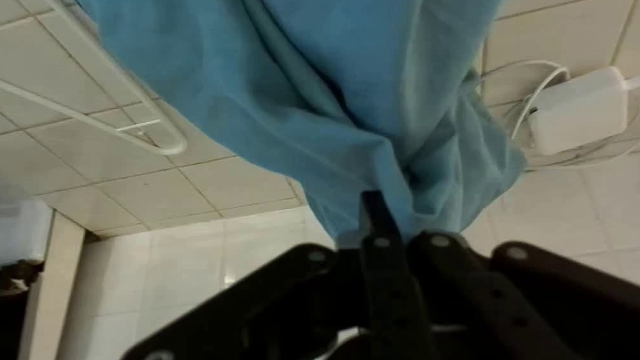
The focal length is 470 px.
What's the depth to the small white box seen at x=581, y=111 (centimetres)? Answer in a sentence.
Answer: In camera coordinates, the small white box seen at x=581, y=111 has a depth of 43.7 cm.
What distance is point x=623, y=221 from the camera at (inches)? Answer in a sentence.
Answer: Point x=623, y=221 appears at a camera distance of 20.7 in.
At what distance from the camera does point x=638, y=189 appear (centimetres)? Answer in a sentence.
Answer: Point x=638, y=189 has a depth from the camera of 53.8 cm.
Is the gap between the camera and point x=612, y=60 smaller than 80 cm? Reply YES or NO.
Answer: YES
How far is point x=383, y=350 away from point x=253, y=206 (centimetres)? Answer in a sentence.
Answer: Measured in 3D, the distance from point x=383, y=350 to point x=253, y=206 is 55.2 cm.
